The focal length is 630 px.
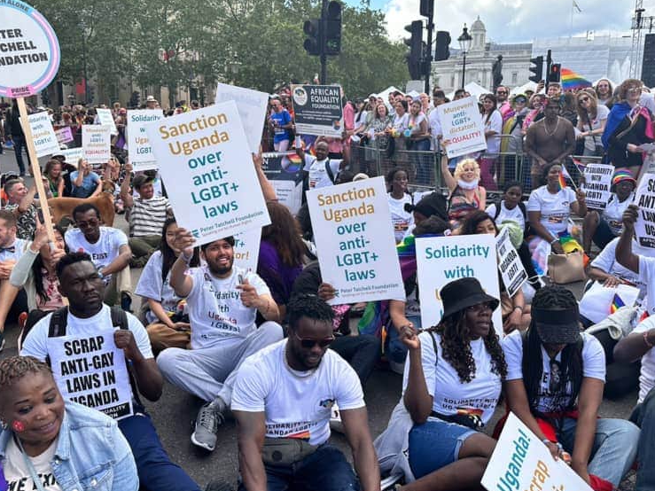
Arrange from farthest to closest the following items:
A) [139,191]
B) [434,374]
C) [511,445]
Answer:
[139,191] → [434,374] → [511,445]

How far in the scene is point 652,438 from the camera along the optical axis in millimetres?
3223

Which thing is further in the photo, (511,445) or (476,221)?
(476,221)

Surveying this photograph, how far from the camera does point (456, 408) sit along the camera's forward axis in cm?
353

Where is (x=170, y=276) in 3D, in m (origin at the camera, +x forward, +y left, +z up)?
(4.36, 1.09, -0.22)

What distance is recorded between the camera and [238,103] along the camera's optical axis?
6403mm

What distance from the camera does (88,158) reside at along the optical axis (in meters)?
10.4

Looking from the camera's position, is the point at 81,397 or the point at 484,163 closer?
the point at 81,397

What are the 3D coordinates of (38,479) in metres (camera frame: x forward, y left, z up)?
(2.31, 1.07, -0.87)

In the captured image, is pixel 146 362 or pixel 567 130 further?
pixel 567 130

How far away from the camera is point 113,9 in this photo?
143 ft

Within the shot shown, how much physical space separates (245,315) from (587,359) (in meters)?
2.29

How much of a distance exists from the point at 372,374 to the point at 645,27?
49.6 m

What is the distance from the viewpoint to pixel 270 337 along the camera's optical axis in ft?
14.6

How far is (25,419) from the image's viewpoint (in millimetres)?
2253

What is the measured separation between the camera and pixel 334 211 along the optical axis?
4.58 metres

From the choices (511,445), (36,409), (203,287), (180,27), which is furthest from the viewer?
(180,27)

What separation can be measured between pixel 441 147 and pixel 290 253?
6857mm

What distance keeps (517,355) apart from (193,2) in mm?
46721

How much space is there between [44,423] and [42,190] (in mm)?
2632

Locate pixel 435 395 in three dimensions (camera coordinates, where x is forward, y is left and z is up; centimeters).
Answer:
(351, -60, -84)

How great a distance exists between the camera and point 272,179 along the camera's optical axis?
427 inches

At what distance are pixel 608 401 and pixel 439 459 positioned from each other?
214cm
